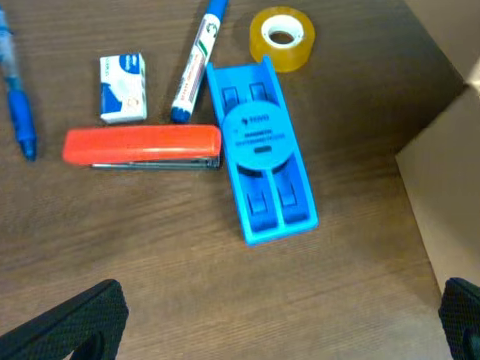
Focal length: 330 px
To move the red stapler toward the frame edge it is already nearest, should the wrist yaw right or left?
Right
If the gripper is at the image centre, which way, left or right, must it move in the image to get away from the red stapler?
Right
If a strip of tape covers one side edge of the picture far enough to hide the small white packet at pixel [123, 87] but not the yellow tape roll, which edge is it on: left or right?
Left
